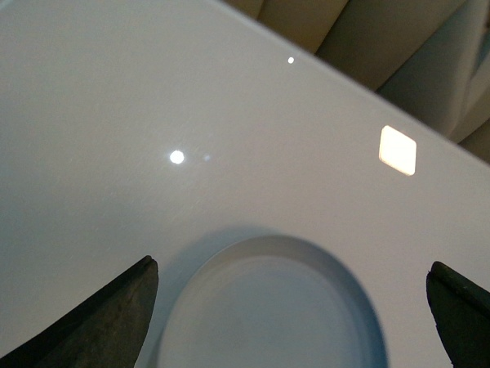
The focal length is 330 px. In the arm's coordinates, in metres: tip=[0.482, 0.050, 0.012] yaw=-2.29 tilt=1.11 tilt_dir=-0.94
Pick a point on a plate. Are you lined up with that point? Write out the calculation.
Plate: pixel (273, 316)
Where the gripper would land if lowered vertically: (169, 338)
Gap right in the picture ≈ 0.084 m
Gap up in the picture ≈ 0.023 m
Picture right, in the arm's axes = (cos(yaw), sin(yaw)) = (cos(-2.29), sin(-2.29)) = (-0.659, -0.752)
Picture up, in the arm's axes = (-sin(yaw), cos(yaw)) = (0.752, -0.659)
Move = gap right × picture right + gap up × picture up = 0.084 × (-0.659, -0.752) + 0.023 × (0.752, -0.659) = (-0.038, -0.078) m
Goal = tip + move = (0.482, 0.050) + (-0.038, -0.078) = (0.444, -0.028) m
Length of the move = √((-0.038)² + (-0.078)²) = 0.087 m
Lined up (within 0.02 m)? 0.087 ≥ 0.02, so no
